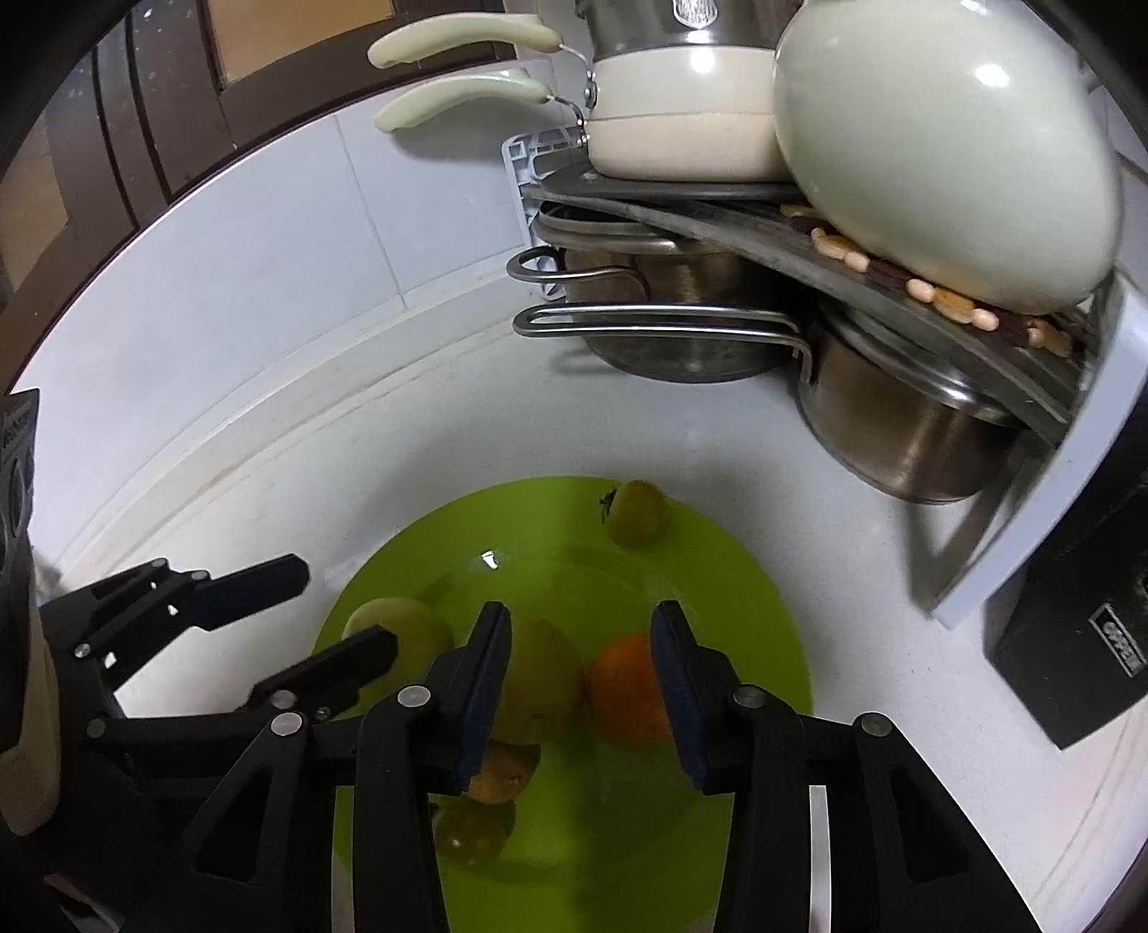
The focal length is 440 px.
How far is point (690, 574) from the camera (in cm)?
18.4
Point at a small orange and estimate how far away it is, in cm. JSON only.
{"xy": [623, 691], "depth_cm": 13.3}
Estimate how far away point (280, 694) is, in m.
0.087
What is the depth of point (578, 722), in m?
0.150
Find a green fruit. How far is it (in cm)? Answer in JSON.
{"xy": [636, 513], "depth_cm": 19.4}
